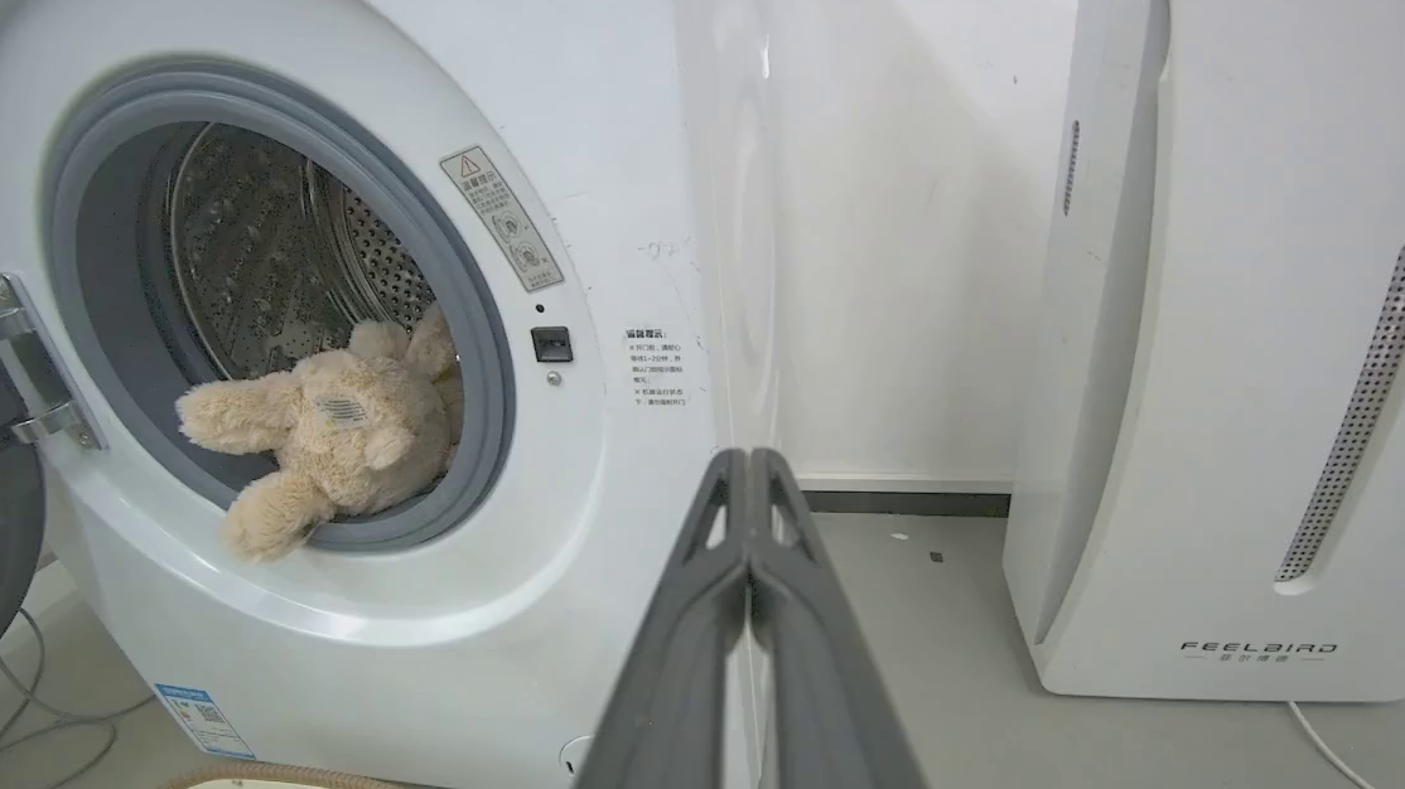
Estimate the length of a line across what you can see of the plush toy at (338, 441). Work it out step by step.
Real size ≈ 12.9 cm
Edge pixels: (306, 358), (366, 512)
Size in pixels = √((366 − 306)² + (512 − 358)²) = 165 px
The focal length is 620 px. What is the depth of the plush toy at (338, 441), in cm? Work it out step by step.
Depth = focal length × real size ÷ size in pixels = 620 × 12.9 ÷ 165 = 48.5 cm
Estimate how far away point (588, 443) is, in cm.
40.2
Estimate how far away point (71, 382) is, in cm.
44.4
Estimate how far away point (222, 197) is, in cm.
62.0
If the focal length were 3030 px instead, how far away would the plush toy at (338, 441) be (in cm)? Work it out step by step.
Depth = focal length × real size ÷ size in pixels = 3030 × 12.9 ÷ 165 = 236.9 cm
